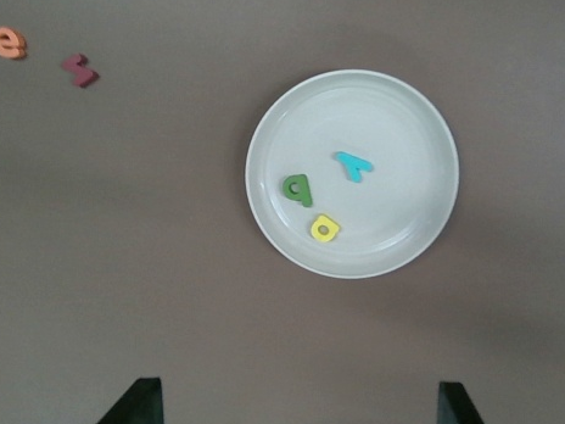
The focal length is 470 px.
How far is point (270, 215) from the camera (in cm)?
46.3
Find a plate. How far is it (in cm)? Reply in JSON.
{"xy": [352, 150], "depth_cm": 45.1}
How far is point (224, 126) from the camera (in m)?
0.452
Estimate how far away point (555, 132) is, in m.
0.448
